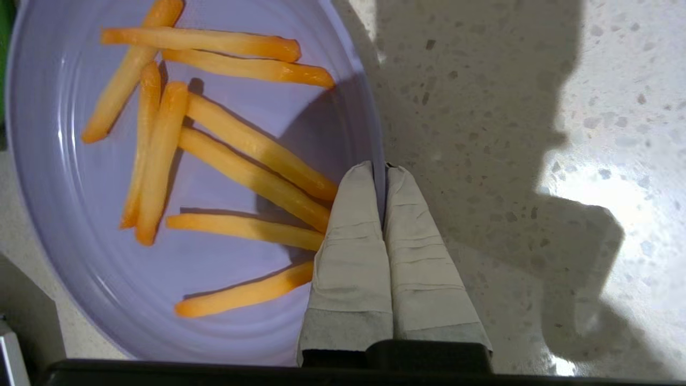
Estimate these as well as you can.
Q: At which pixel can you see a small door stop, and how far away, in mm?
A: no small door stop in this image
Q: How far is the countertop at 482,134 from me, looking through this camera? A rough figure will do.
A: 124 mm
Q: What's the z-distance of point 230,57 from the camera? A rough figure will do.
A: 150 mm
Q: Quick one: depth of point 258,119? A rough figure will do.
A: 153 mm
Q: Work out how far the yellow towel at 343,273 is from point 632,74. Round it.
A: yellow towel not visible
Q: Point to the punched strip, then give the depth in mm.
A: no punched strip in this image
